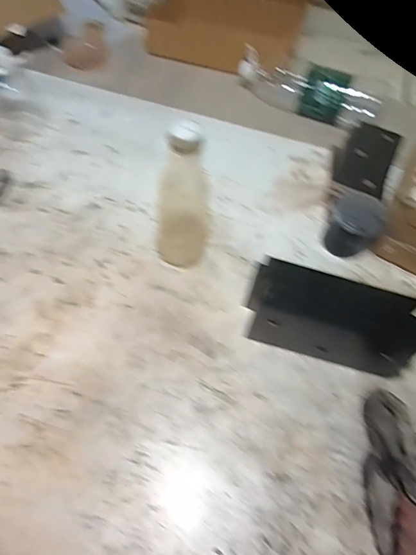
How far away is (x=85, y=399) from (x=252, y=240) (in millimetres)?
365

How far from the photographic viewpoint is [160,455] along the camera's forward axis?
1.485ft

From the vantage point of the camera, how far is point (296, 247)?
657 mm

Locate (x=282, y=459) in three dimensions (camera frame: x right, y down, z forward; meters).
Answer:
(0.089, 0.218, 0.461)

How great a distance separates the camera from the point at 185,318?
1.842 ft

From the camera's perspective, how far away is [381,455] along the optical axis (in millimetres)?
447

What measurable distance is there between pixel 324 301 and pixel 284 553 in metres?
0.292

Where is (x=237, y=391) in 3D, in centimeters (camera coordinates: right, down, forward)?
(3.9, 15.0, 50.4)

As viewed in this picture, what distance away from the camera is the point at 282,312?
0.533 metres

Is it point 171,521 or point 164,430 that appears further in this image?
point 164,430

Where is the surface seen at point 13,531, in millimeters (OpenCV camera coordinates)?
(-203, 266, 402)

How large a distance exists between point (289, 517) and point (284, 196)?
0.522 metres

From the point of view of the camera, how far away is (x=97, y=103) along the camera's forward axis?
0.854 m

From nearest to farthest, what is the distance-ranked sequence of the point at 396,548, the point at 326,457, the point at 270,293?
the point at 396,548 < the point at 326,457 < the point at 270,293

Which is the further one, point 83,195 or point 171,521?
point 83,195

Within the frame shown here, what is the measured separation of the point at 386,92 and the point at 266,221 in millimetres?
553

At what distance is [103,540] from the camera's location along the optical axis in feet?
1.317

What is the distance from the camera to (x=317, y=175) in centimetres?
77.0

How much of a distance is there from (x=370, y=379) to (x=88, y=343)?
1.284 feet

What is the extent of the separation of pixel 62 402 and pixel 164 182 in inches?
12.16

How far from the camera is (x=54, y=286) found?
1.901 feet

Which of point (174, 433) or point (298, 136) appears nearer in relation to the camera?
point (174, 433)

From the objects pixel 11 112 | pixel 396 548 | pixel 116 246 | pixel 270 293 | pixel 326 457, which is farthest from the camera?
pixel 11 112
